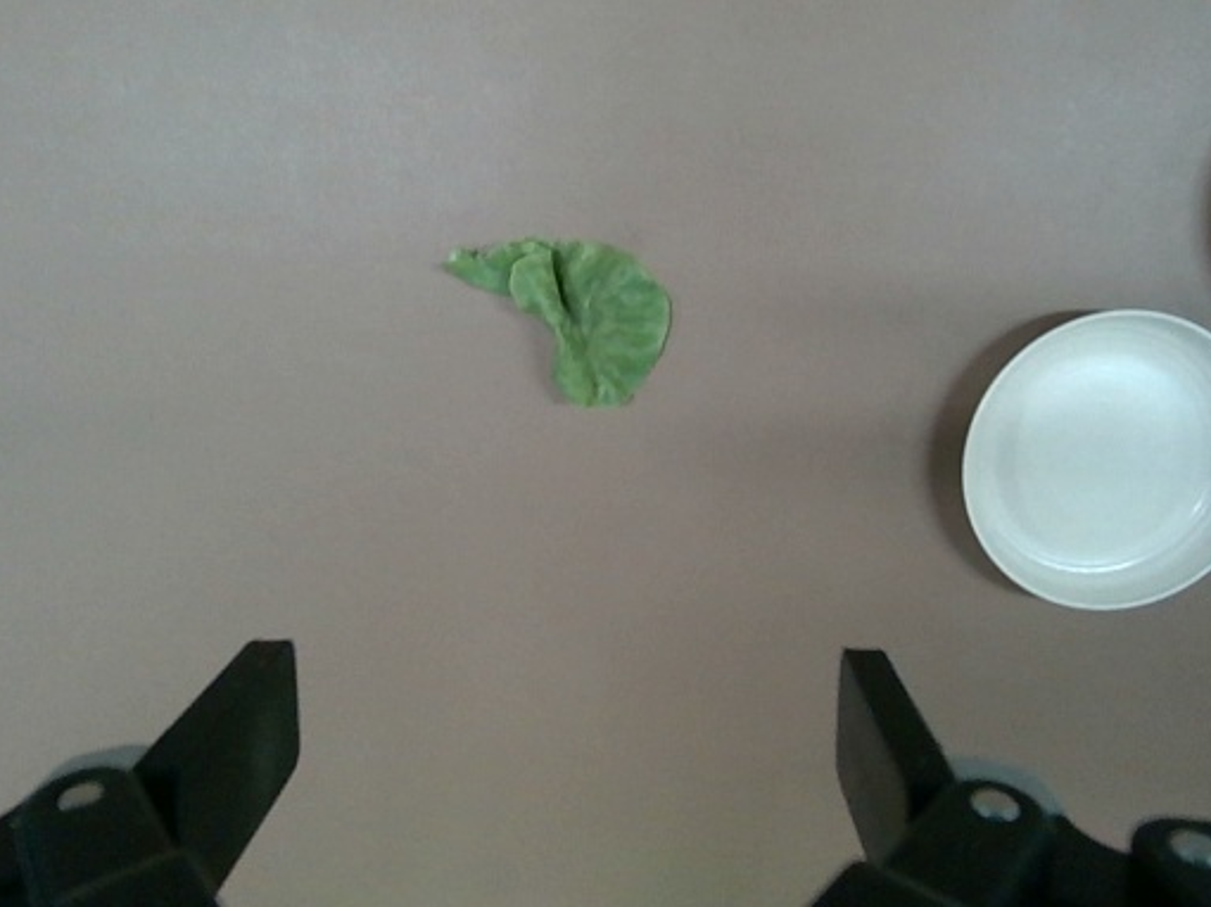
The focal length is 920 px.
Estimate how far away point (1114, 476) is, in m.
0.605
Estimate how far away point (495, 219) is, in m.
0.586
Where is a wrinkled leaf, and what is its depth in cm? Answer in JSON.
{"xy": [606, 312], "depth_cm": 58.8}
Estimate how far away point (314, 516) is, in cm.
61.7
